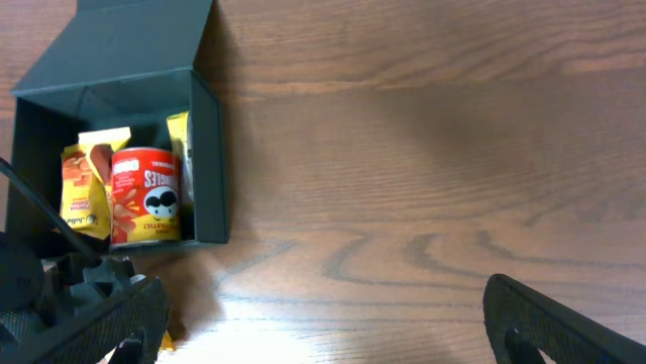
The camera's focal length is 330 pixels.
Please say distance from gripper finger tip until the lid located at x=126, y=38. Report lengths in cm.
42.0 cm in a straight line.
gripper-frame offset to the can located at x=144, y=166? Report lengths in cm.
Go 18.0 cm left, 5.4 cm down and 23.6 cm forward.
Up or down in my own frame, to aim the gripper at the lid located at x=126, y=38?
For pointing at the lid located at x=126, y=38, the required vertical shift in gripper coordinates is up.
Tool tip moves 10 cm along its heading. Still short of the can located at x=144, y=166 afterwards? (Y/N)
Y
